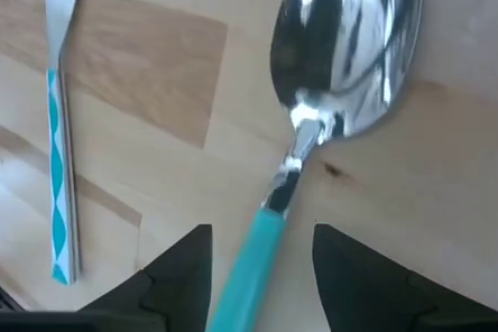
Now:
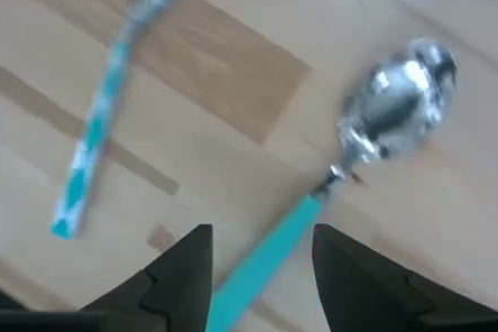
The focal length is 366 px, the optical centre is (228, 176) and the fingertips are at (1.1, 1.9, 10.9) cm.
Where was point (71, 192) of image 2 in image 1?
[54, 235]
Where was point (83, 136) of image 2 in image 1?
[49, 174]
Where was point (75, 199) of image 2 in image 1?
[61, 242]
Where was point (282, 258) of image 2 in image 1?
[255, 290]
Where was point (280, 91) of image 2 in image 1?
[203, 71]
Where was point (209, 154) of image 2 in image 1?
[157, 171]
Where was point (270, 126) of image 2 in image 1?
[207, 120]
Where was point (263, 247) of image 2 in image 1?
[235, 278]
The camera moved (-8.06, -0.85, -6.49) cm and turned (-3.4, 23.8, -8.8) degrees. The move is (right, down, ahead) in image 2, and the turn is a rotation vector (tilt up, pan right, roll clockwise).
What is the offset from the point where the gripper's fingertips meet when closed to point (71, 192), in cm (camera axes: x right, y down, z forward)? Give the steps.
Match in image 1: (54, 235)
Lens distortion: small
With the camera's turn undone = (54, 235) rotated by (3.4, -23.8, 8.8) degrees = (-203, 179)
Disparity in x = -203 - 71 = -274 px
Pixels from centre = -203 - 228 = -431 px
Depth = (focal length * move right - pixels from centre * move ahead) / disparity = (366 * (-8.06) - (-431) * (-6.49)) / (-274) = (-2949.96 - 2797.19) / (-274) = -5747.15 / (-274) = 21.0 cm
Right of the camera = (x - centre x) * depth / focal length = (71 - 228) * 21.0 / 366 = -9.0 cm
Down from the camera = (y - centre y) * depth / focal length = (192 - 176) * 21.0 / 366 = 0.9 cm
From the fingertips = (right, down, depth) - fingertips = (-9.0, 0.9, 21.0) - (1.1, 1.9, 10.9) = (-10.1, -1.0, 10.1) cm
Would closing now pinch that exact spot? no
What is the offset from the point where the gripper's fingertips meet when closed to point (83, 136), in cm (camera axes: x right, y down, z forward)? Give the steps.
Match in image 1: (49, 174)
Lens distortion: small
With the camera's turn undone = (49, 174) rotated by (3.4, -23.8, 8.8) degrees = (-201, 94)
Disparity in x = -201 - 83 = -284 px
Pixels from centre = -201 - 228 = -429 px
Depth = (focal length * move right - pixels from centre * move ahead) / disparity = (366 * (-8.06) - (-429) * (-6.49)) / (-284) = (-2949.96 - 2784.21) / (-284) = -5734.17 / (-284) = 20.2 cm
Right of the camera = (x - centre x) * depth / focal length = (83 - 228) * 20.2 / 366 = -8.0 cm
Down from the camera = (y - centre y) * depth / focal length = (136 - 176) * 20.2 / 366 = -2.2 cm
From the fingertips = (right, down, depth) - fingertips = (-8.0, -2.2, 20.2) - (1.1, 1.9, 10.9) = (-9.1, -4.1, 9.3) cm
Would closing now pinch that exact spot? no
